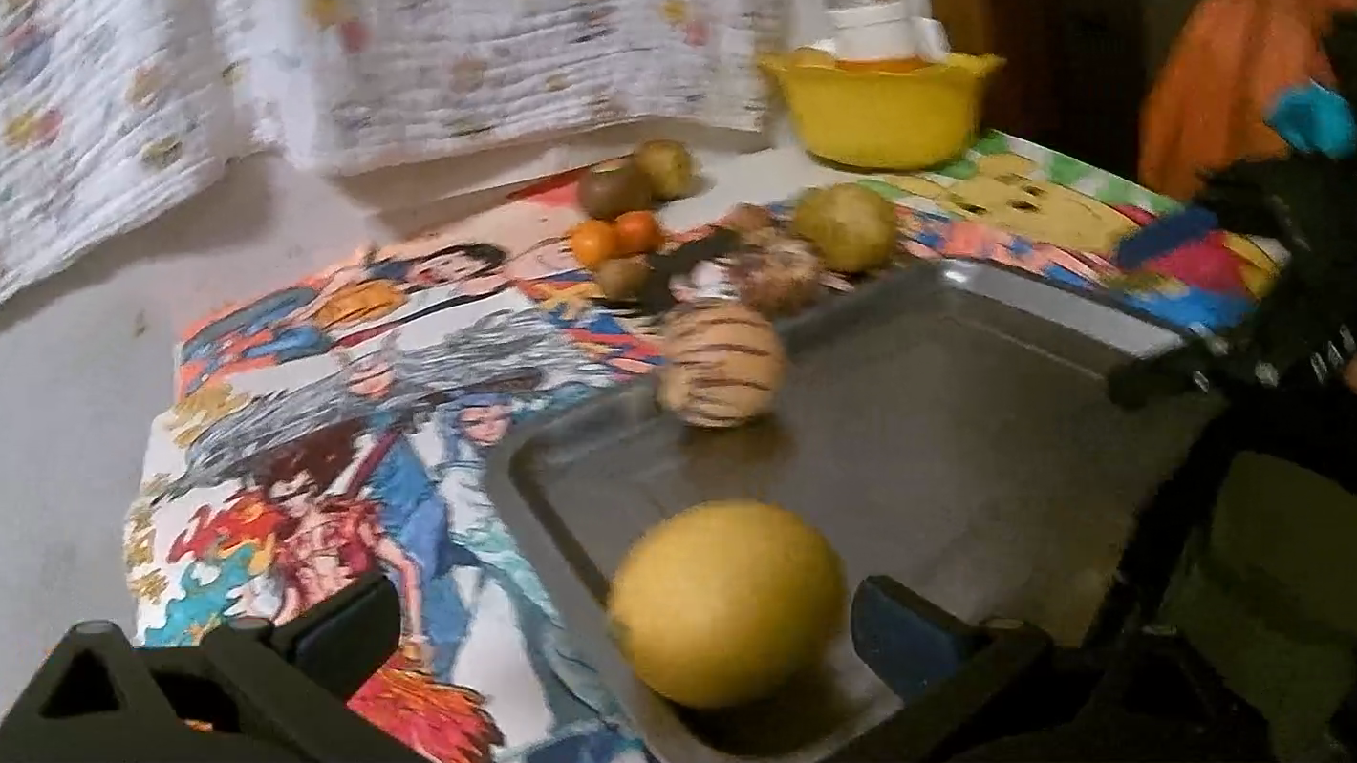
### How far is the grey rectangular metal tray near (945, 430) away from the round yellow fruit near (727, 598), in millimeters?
Just about 163 millimeters.

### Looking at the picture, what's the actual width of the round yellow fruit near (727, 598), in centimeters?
My estimate is 5.7 centimeters.

